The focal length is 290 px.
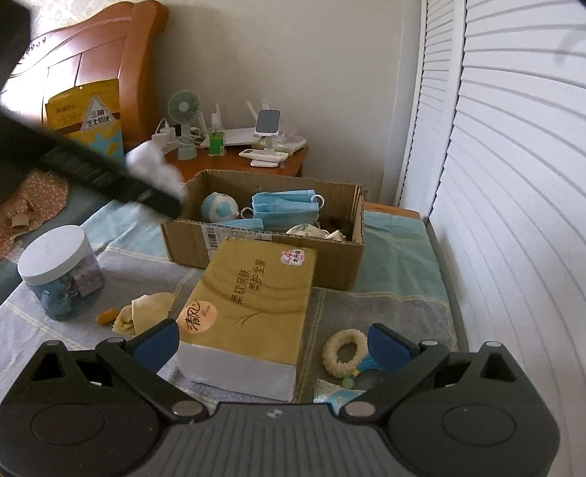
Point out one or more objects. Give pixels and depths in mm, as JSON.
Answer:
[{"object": "patchwork bedspread", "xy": [395, 309], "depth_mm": 288}, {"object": "plain cream wall", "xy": [284, 45], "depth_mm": 810}]

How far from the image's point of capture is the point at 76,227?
0.285 metres

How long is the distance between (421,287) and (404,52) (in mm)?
789

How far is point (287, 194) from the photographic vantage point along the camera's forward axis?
1.213ft

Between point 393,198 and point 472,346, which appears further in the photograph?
point 393,198

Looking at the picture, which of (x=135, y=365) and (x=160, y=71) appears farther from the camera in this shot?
(x=160, y=71)

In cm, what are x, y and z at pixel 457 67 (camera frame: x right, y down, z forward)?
(25.9, -26.8, 34.5)

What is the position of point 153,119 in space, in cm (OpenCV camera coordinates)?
(-47.7, -42.2, 87.9)

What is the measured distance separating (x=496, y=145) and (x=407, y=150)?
0.661 metres

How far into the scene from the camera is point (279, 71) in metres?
0.862

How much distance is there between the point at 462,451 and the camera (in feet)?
0.121

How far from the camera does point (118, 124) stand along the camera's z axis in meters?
0.777

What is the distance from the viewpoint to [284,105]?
92.3cm

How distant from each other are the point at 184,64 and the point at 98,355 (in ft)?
3.614

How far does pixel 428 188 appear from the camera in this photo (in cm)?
49.1

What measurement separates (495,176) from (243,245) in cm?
28.1

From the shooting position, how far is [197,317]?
202 millimetres

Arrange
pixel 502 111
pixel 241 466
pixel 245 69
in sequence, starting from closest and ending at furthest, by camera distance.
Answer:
pixel 241 466 → pixel 502 111 → pixel 245 69
